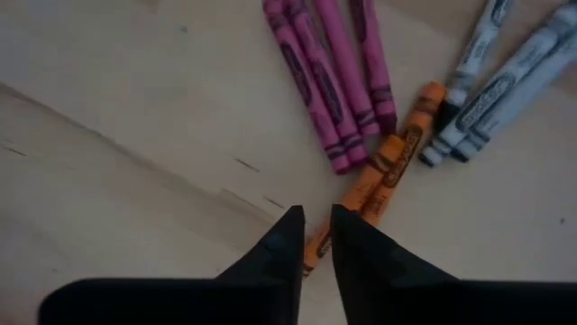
<question>I need the distance from the fingertips to the grey-white crayon located at (560, 26). Report lengths in mm. Answer in a sentence.</question>
<answer>The gap from the gripper tips to the grey-white crayon located at (560, 26) is around 119 mm.</answer>
<question>I need the distance from the fingertips to the orange crayon located at (419, 123). Report lengths in mm. Answer in a sentence.</question>
<answer>The gap from the gripper tips to the orange crayon located at (419, 123) is around 59 mm.</answer>
